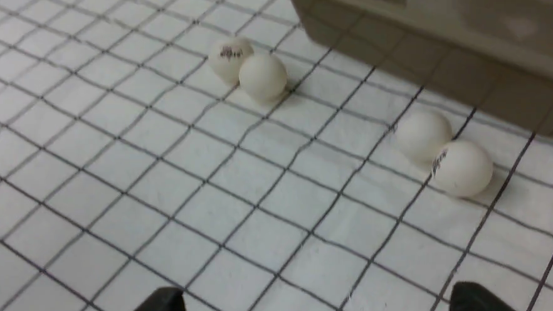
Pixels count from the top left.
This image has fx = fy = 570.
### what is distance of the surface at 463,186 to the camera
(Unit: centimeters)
32 cm

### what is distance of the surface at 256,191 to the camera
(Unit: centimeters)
35 cm

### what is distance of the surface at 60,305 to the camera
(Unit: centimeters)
33 cm

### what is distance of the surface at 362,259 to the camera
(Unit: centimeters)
32 cm

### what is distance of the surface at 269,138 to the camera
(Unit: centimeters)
36 cm

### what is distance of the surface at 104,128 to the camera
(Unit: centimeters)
38 cm

